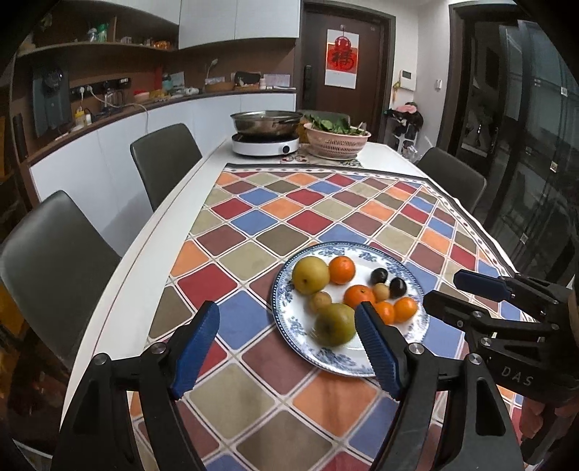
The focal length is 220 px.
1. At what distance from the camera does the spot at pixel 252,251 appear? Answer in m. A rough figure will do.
0.36 metres from the camera.
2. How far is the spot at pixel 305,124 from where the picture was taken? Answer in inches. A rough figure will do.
The camera is 29 inches from the spot at pixel 305,124.
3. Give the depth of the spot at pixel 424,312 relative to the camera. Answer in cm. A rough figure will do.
The camera is 25 centimetres from the spot at pixel 424,312.
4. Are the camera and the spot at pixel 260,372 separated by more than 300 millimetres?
no
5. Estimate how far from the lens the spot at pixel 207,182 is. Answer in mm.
Its depth is about 564 millimetres.
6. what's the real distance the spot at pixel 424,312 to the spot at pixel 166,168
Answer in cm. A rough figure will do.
86 centimetres or so.
